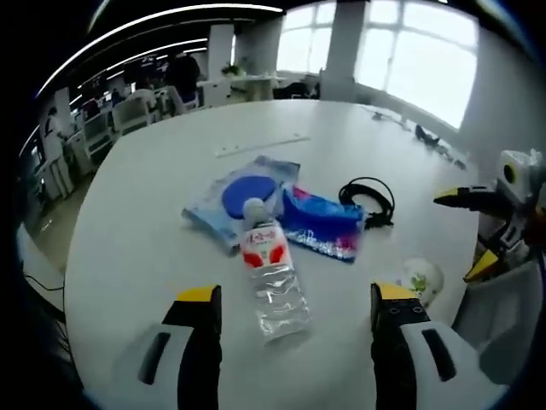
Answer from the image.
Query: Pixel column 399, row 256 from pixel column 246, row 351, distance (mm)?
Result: 259
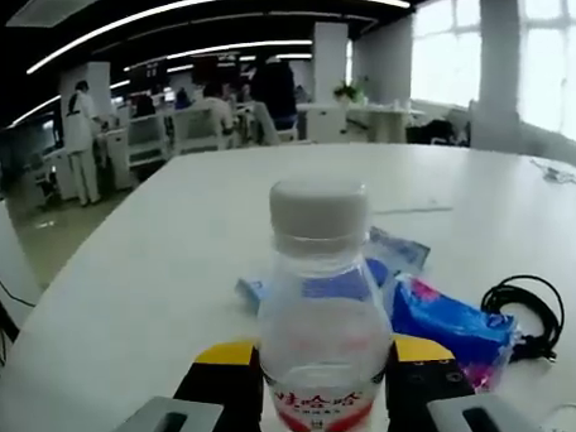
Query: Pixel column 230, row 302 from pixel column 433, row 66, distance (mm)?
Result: 4226
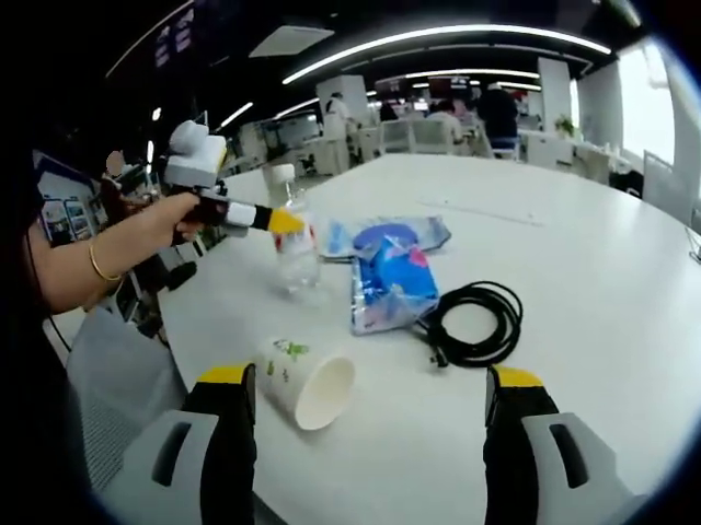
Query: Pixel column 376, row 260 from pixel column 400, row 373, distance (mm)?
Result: 161
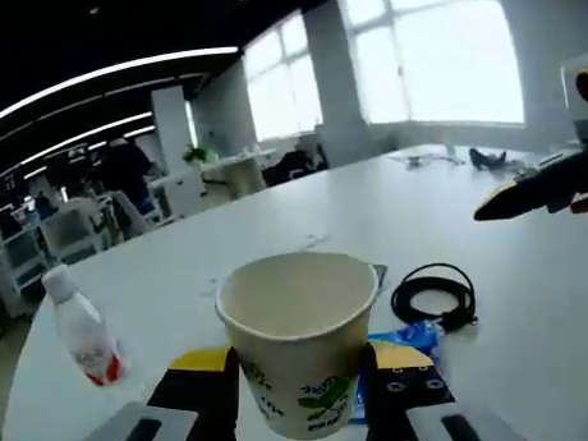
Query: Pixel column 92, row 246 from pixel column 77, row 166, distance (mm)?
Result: 1196
